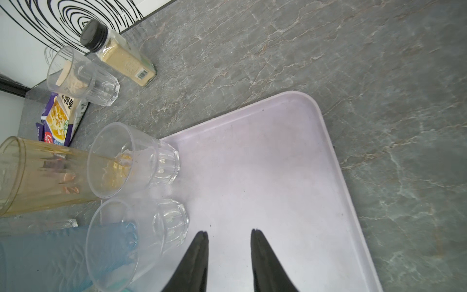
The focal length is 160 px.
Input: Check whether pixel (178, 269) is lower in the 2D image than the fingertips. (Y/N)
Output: Y
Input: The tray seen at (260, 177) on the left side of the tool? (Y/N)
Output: N
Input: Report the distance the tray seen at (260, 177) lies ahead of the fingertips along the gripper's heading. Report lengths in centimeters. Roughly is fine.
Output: roughly 11 centimeters
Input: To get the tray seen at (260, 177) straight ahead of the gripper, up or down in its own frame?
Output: down
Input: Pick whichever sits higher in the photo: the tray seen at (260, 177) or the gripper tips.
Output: the tray seen at (260, 177)
